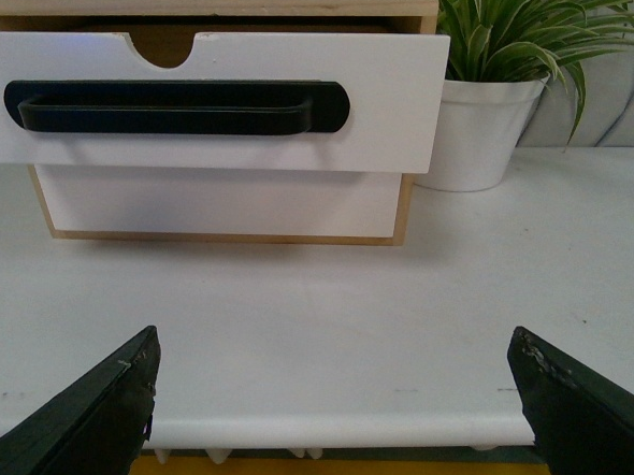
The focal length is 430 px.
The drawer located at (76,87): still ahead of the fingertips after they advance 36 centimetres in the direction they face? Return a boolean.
false
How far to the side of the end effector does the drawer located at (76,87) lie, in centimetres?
13.4 centimetres to the left.
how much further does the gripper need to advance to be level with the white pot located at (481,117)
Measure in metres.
Around 0.391 metres to go.
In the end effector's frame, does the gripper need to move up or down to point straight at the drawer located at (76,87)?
For pointing at the drawer located at (76,87), the required vertical shift in gripper coordinates is up.
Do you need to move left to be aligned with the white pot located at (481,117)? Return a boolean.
false
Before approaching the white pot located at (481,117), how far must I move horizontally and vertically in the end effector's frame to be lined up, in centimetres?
Move 19.8 centimetres to the right and 4.6 centimetres down.
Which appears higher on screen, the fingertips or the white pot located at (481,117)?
In the picture, the white pot located at (481,117) appears higher than the fingertips.
